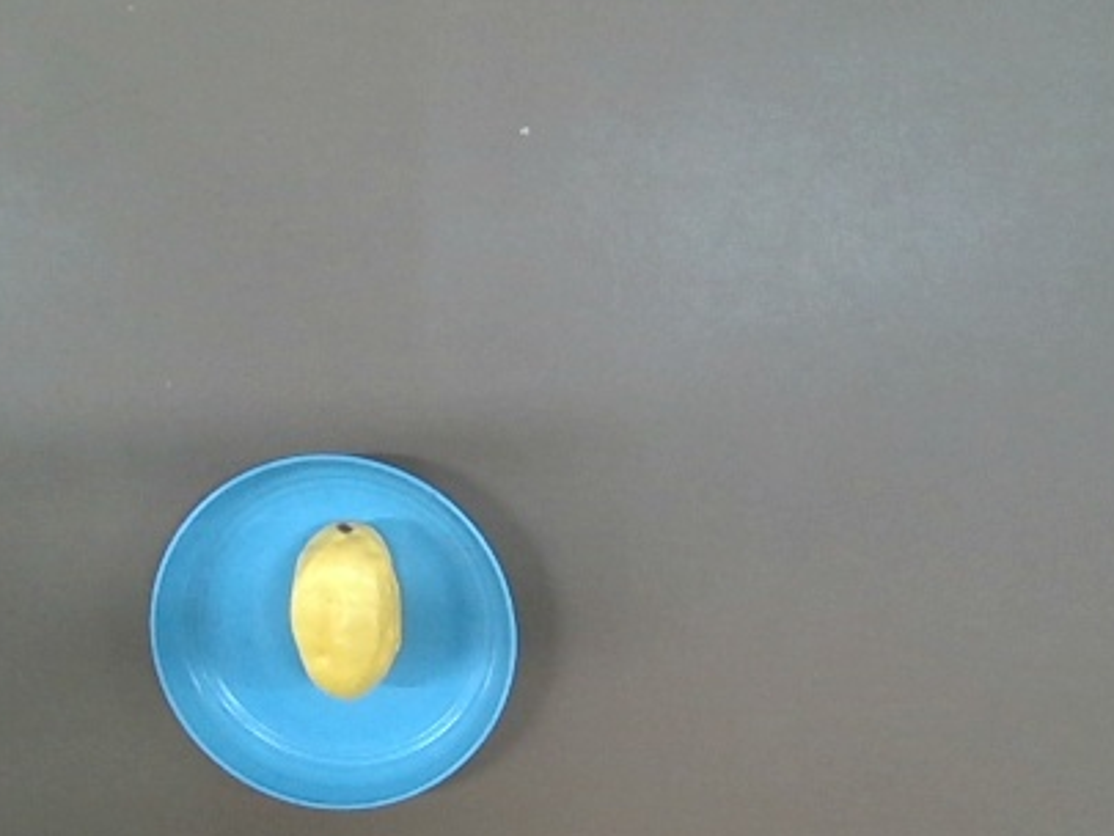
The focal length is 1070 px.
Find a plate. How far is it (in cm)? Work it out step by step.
Pixel: (312, 749)
Endpoints: (152, 631), (515, 631)
Size in pixels = 515 - 152 = 363 px
Actual size ≈ 19.6 cm
Distance from the camera = focal length · actual size / size in pixels = 1070 · 19.6 / 363 = 57.8 cm
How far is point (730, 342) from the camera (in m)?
0.558
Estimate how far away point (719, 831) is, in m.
0.604
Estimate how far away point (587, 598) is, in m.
0.584
